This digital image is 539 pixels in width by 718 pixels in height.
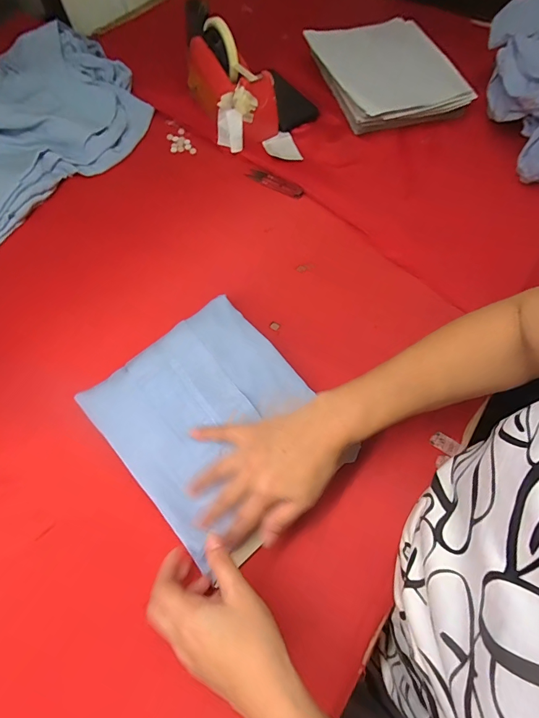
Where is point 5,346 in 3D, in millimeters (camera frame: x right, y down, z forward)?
(-339, -15, 469)

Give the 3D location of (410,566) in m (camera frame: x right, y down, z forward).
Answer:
(0.111, 0.163, 0.288)

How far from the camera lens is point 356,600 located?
353mm

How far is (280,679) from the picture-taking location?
0.25m

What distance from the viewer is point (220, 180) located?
1.971ft

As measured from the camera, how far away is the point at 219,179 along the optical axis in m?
0.60

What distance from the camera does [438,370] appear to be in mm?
321

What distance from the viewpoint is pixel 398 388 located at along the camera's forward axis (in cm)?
32.5

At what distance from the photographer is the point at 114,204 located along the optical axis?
57.5 centimetres

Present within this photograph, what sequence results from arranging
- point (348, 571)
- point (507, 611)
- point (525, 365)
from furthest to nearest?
point (348, 571) > point (525, 365) > point (507, 611)

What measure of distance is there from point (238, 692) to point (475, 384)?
0.30 m

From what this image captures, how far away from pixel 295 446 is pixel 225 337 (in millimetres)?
156

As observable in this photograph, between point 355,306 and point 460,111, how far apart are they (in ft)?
1.40

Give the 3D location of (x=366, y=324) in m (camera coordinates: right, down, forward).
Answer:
(0.126, -0.045, 0.476)

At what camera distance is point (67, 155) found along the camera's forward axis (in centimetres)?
58.2

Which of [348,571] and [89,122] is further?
[89,122]

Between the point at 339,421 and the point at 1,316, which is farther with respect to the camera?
the point at 1,316

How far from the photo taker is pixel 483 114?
61.3 centimetres

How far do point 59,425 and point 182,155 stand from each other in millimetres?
476

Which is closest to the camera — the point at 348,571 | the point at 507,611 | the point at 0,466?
the point at 507,611

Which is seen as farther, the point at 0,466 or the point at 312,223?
the point at 312,223

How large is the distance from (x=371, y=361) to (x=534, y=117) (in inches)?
18.57

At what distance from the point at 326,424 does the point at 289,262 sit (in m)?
0.29
